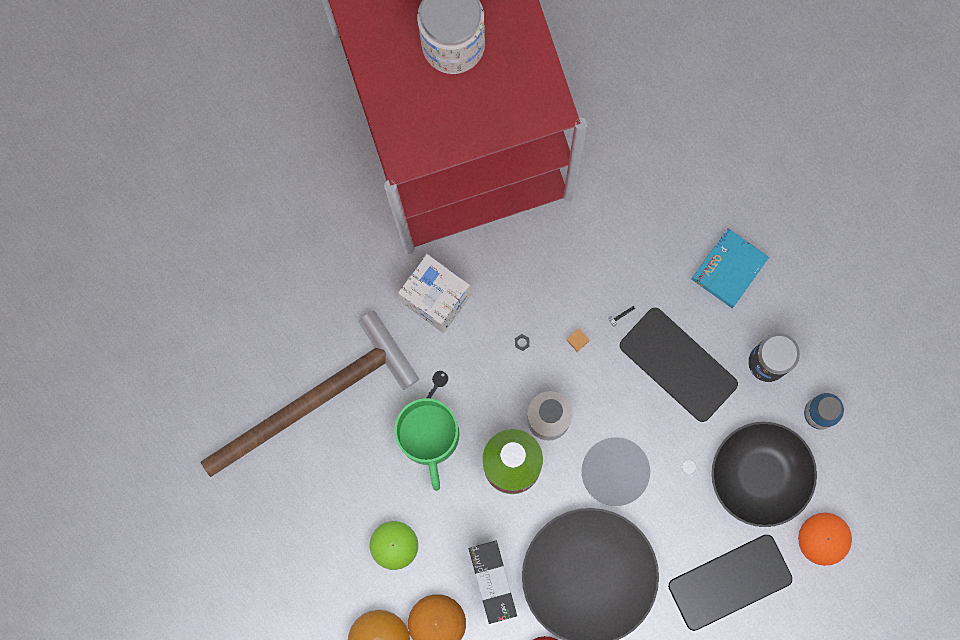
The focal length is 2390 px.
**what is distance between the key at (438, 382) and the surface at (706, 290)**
about 0.38 meters

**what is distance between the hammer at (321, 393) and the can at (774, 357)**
about 0.60 meters

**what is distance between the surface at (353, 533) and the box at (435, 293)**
about 0.35 meters

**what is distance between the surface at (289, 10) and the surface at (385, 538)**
about 0.73 meters

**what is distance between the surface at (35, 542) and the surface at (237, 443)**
about 0.30 meters

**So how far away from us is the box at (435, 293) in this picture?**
about 3.08 meters

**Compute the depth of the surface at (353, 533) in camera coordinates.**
about 3.17 meters

